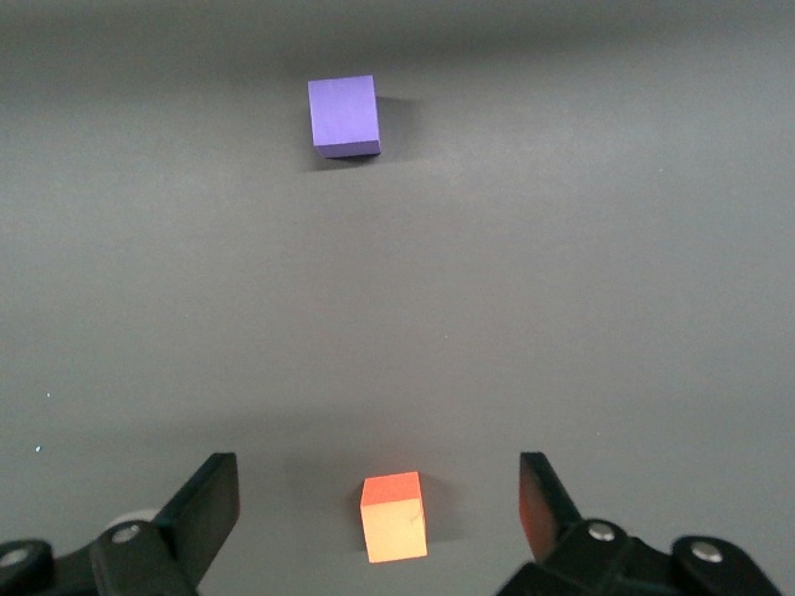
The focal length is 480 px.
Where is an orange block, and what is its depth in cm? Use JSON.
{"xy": [393, 515], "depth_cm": 48.8}
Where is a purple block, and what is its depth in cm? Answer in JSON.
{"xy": [343, 111], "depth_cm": 44.0}
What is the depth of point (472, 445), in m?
0.537
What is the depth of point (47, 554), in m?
0.107
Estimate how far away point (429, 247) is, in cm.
51.5
